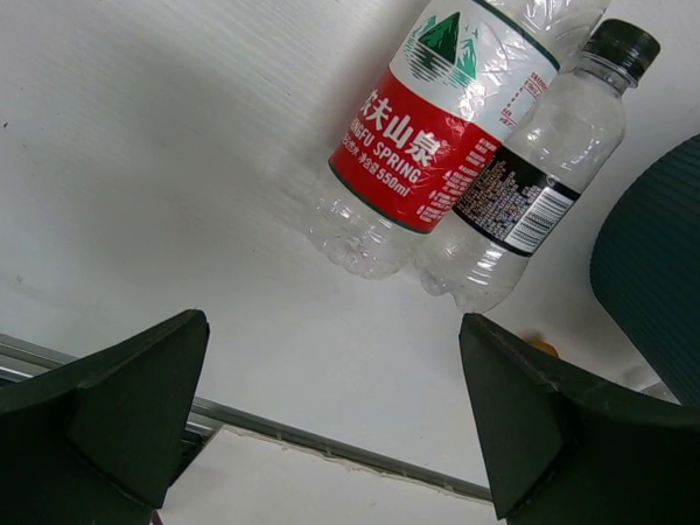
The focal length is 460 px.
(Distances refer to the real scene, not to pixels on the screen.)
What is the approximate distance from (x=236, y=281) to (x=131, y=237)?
0.07m

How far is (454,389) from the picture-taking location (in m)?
0.38

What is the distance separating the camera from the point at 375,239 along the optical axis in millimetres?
213

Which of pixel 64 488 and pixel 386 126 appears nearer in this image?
pixel 64 488

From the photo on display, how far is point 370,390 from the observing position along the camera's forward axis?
365mm

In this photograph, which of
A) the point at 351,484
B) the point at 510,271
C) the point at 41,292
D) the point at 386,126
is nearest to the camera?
the point at 386,126

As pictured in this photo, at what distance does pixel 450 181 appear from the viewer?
0.20m

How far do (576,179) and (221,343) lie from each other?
23.8cm

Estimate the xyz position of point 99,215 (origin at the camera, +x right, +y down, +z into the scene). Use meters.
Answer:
(-0.137, -0.026, 0.249)

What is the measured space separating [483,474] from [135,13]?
481 mm

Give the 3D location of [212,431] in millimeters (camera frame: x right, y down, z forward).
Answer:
(-110, 135, 363)

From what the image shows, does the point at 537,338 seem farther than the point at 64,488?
Yes

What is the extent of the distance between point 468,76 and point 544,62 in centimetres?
3.0

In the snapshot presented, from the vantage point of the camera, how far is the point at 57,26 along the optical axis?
7.83 inches

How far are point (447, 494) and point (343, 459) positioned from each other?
0.450 feet

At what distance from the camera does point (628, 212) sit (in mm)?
291

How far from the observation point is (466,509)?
1.618 ft

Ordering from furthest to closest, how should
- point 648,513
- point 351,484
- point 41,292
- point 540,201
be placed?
point 351,484 > point 41,292 > point 540,201 > point 648,513

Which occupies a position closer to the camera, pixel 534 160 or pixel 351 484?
pixel 534 160

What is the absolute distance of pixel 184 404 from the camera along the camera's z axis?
13.1cm

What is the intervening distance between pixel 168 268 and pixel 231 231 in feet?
0.15

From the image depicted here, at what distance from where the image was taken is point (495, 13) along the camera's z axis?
0.562 feet

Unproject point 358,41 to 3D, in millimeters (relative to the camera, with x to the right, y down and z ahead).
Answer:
(4, -107, 222)
